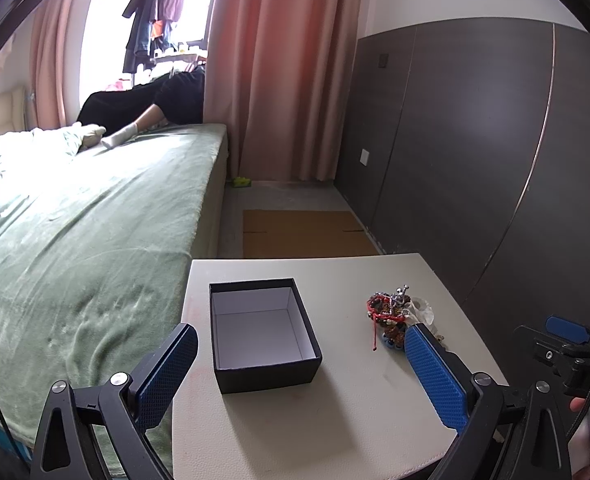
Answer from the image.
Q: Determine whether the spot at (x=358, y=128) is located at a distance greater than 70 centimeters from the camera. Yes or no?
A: yes
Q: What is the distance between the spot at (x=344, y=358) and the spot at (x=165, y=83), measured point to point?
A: approximately 170.9 centimeters
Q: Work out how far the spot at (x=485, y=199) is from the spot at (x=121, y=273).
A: approximately 92.4 centimeters
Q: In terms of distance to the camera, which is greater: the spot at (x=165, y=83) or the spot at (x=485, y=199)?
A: the spot at (x=165, y=83)
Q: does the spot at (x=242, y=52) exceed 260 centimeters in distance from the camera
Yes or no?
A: no
